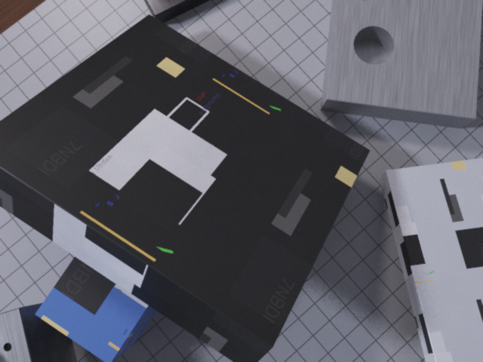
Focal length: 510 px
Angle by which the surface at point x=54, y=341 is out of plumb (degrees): 0°
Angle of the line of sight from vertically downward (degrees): 9°
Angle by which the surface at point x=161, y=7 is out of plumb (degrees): 89°
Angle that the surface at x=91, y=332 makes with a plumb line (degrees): 90°
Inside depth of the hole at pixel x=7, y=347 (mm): 6mm
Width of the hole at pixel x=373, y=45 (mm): 28mm
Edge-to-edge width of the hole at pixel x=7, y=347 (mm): 5mm
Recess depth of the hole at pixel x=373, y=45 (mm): 21mm
